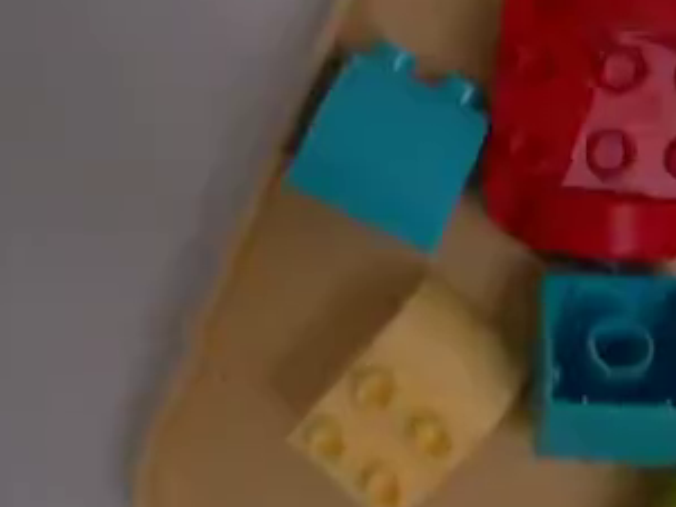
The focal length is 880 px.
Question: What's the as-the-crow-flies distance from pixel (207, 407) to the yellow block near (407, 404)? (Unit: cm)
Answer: 5.4

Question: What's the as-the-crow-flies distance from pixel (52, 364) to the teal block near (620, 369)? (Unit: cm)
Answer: 13.9

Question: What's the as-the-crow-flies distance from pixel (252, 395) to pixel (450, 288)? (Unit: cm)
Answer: 5.5

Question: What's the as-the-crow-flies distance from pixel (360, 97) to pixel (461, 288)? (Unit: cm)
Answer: 5.3

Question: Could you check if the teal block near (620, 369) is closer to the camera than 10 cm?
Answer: nope

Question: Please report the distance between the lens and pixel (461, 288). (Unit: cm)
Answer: 20.2

